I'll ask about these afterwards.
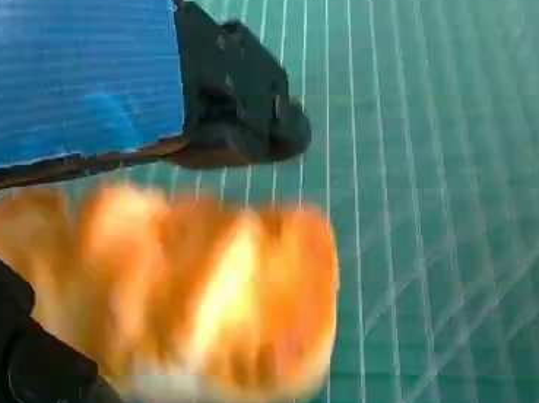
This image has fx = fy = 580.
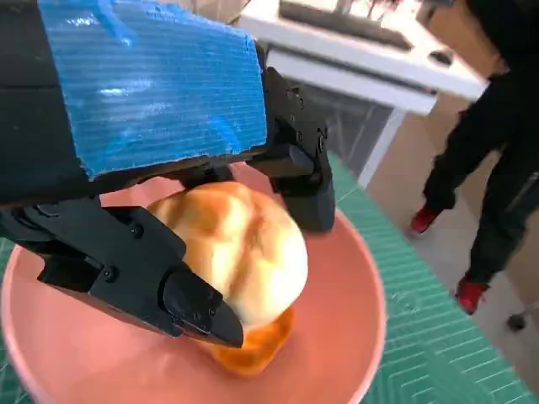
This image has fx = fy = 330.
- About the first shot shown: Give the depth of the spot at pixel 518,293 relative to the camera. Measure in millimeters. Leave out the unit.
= 183
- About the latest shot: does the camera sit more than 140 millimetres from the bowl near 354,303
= yes
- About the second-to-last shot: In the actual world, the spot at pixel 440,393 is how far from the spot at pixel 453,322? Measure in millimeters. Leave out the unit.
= 23
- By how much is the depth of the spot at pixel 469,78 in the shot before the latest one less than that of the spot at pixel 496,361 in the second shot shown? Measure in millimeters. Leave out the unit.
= 39
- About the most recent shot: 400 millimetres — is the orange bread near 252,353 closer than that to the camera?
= yes
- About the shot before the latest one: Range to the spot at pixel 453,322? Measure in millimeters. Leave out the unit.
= 179
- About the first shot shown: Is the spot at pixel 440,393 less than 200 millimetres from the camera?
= yes
